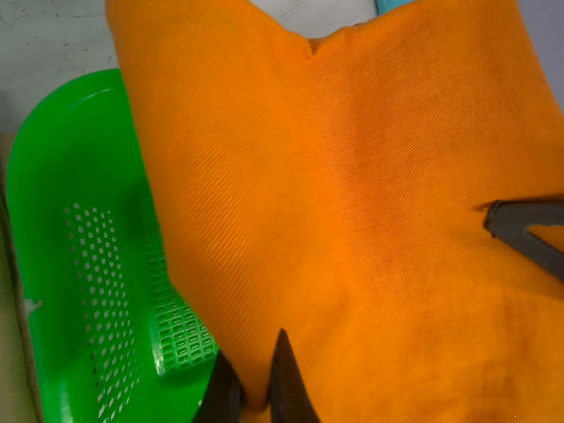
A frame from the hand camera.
> Estimate depth: point (223, 369). In millimeters, please.
67 millimetres or so.
> Please tell me the depth of point (178, 22) as seen from the camera. In millimeters, please.
It's 83 millimetres away.
> distance from point (147, 50) to point (533, 149) in millimeters?
About 188 millimetres.
> Point (326, 212) closer than point (147, 50)?
No
> Find the depth of point (219, 117). In millimeters, please.
Its depth is about 85 millimetres.
> Give the depth of point (533, 149) relative to the camera. In millimeters, please.
Maybe 136 millimetres.
> Estimate depth: point (366, 352). In millimeters, please.
The depth is 141 millimetres.
